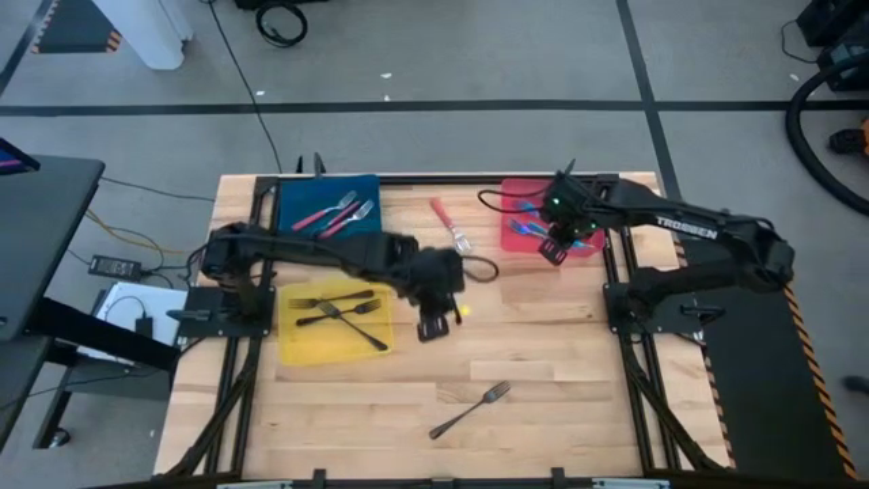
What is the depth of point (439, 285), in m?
0.748
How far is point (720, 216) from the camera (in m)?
0.683
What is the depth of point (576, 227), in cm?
85.9
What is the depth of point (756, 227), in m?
0.676
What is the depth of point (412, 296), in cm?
75.2
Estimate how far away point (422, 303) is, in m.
0.780
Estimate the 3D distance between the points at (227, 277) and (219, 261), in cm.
3.3
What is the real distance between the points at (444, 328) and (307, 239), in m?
0.273
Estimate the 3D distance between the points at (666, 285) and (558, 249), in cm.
22.0
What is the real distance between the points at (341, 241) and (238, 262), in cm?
16.3
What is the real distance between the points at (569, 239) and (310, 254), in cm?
54.2
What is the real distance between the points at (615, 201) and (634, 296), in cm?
28.7
